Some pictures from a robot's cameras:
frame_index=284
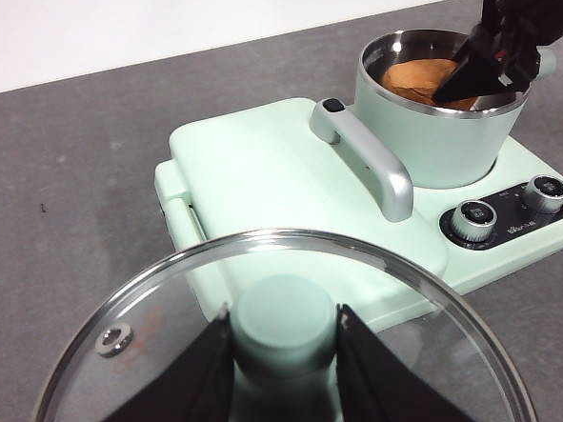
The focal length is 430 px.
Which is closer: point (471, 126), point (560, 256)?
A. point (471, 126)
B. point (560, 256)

A

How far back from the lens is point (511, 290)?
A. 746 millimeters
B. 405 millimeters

B

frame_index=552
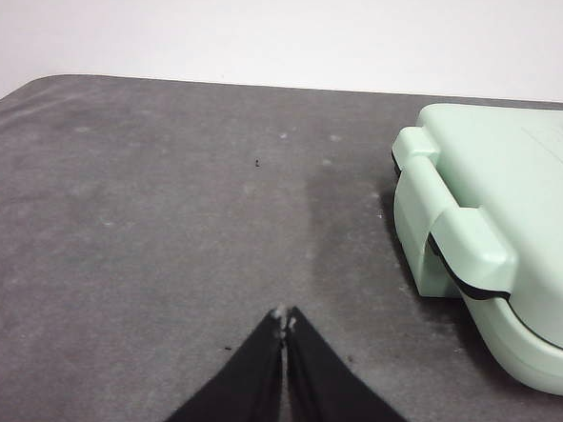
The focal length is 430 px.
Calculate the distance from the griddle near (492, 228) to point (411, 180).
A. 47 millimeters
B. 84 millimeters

B

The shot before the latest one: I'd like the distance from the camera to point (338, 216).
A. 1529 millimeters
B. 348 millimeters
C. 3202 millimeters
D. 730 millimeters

B

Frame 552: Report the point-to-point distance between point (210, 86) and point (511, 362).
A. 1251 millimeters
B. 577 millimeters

B

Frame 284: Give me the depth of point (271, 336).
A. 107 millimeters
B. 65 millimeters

A

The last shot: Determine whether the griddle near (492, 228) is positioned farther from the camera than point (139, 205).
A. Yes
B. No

B

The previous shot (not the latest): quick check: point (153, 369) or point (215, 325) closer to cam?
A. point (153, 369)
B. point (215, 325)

B

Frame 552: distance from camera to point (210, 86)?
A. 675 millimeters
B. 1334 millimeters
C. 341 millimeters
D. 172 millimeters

A

